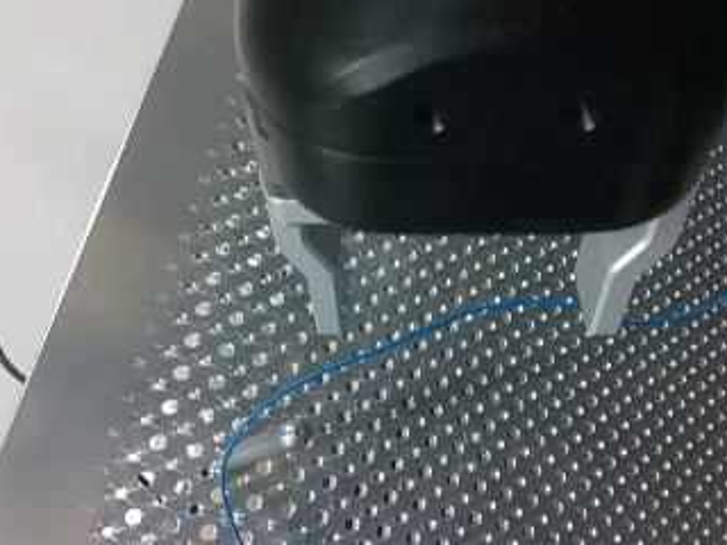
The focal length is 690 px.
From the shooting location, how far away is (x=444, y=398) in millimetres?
452

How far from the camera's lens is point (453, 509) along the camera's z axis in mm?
434

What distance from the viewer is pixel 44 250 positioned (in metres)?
0.81

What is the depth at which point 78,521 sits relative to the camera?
365 mm

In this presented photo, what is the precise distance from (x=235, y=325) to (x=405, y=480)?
0.14 m

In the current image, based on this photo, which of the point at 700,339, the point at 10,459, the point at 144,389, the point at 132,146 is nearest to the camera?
the point at 10,459

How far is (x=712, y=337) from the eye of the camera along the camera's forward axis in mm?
550

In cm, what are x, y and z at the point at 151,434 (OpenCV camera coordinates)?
(-11.7, 9.0, 38.9)

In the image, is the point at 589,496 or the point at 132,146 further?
the point at 589,496

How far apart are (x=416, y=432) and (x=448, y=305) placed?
91 mm

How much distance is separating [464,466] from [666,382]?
189mm

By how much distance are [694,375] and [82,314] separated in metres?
0.44

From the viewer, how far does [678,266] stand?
559 mm

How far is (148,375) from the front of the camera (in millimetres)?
398

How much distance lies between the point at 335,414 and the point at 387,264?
0.11 m

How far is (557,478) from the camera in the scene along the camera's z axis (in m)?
0.47

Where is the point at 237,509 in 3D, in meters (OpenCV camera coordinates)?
(-0.071, 0.134, 0.392)

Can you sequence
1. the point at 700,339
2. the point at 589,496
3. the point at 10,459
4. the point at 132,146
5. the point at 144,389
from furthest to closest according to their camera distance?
1. the point at 700,339
2. the point at 589,496
3. the point at 132,146
4. the point at 144,389
5. the point at 10,459

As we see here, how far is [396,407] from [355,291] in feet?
0.26

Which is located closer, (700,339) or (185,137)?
(185,137)

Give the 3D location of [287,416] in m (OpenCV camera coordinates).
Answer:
(-0.045, 0.087, 0.416)

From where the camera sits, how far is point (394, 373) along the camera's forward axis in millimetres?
446

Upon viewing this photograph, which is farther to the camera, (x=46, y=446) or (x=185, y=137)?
(x=185, y=137)
